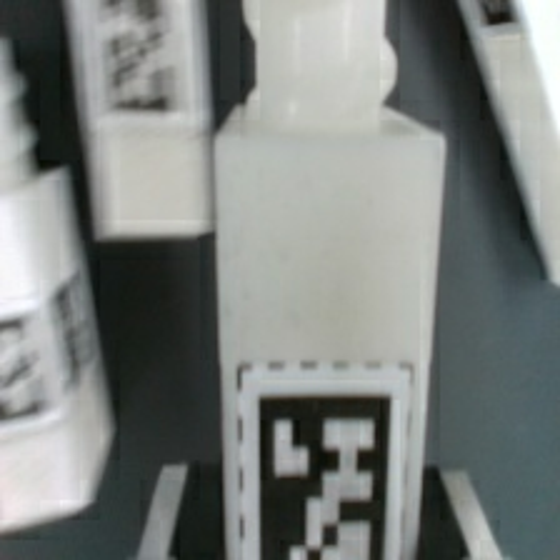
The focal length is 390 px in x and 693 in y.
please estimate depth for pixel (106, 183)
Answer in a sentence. Along the camera's viewing axis, pixel (106, 183) is 11.9 cm out.
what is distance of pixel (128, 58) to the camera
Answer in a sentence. Pixel (128, 58) lies at roughly 11.5 cm from the camera.
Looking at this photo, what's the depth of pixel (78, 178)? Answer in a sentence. In this image, the depth of pixel (78, 178) is roughly 14.6 cm.
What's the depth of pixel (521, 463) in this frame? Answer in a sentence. The depth of pixel (521, 463) is 18.9 cm.
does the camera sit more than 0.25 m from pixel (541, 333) No.
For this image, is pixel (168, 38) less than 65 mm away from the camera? No.
